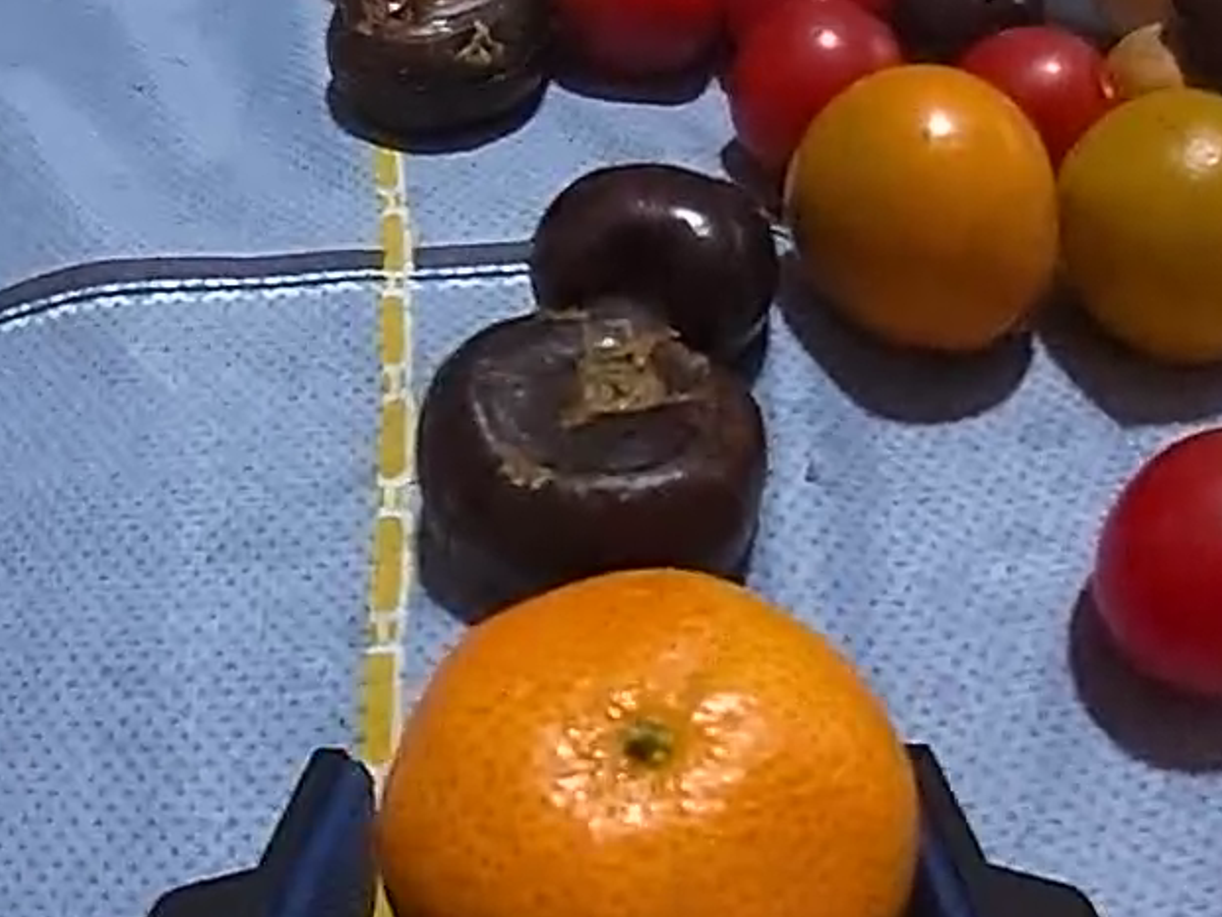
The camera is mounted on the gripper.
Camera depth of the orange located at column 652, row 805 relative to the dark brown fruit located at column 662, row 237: closer.
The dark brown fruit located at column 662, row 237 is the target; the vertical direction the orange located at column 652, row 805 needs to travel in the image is up.
